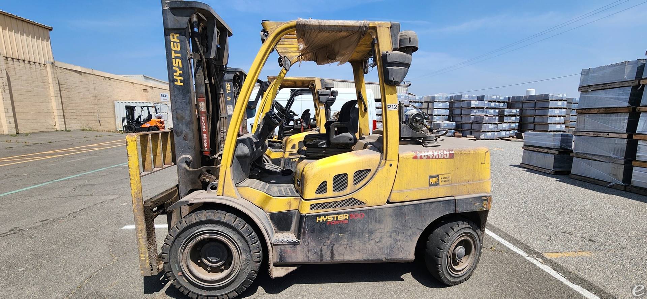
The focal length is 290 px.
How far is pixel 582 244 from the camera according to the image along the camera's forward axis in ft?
13.6

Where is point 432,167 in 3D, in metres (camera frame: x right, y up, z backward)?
(1.15, -0.19, -3.04)

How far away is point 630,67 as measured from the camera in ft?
22.2

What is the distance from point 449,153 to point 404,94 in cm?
1834

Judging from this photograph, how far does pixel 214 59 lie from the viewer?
3678mm

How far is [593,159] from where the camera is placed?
24.6 feet

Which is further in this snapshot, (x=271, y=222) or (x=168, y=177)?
(x=168, y=177)

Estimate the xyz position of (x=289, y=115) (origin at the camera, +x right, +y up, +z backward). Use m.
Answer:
(-1.11, 1.11, -9.33)

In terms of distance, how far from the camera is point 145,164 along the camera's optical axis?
310 centimetres

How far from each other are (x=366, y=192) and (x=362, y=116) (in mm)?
1835

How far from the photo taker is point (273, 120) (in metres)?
3.96

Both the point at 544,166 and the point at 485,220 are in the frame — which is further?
the point at 544,166

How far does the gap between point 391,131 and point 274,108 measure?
329 inches

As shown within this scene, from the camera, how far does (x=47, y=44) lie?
22484 millimetres

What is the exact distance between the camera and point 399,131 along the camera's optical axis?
138 inches

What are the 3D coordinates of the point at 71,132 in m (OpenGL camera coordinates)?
(-20.13, 1.32, -22.95)

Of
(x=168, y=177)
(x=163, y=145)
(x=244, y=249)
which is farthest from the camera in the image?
(x=168, y=177)

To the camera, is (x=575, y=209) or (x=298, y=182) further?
(x=575, y=209)

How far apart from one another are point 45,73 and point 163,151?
27.8 m

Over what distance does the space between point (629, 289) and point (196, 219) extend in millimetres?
4637

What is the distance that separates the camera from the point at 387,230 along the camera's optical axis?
299 cm

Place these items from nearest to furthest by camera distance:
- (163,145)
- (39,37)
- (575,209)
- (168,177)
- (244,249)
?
(244,249), (163,145), (575,209), (168,177), (39,37)

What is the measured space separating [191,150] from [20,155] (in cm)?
1474
